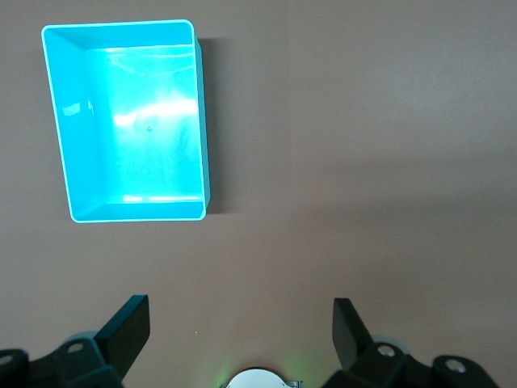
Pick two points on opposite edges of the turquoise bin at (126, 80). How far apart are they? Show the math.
Actual size ~ 32.4 cm
Edge pixels: (120, 22), (132, 220)
Size in the image = sqrt((132 - 120)**2 + (220 - 22)**2) = 198 px
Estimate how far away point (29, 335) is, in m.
0.71
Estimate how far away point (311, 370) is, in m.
0.72
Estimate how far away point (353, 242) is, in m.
0.65
